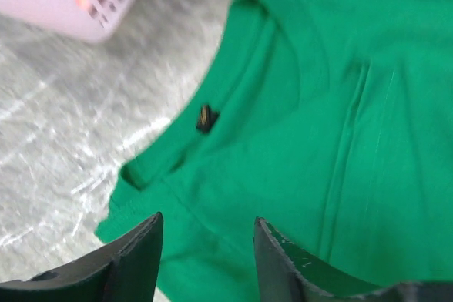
Q: Lateral shift needed to align the end effector with the green t-shirt seen at 344,154?
A: right 8.1 centimeters
Q: What's the depth of the green t-shirt seen at 344,154 in this frame?
A: 18.2 centimeters
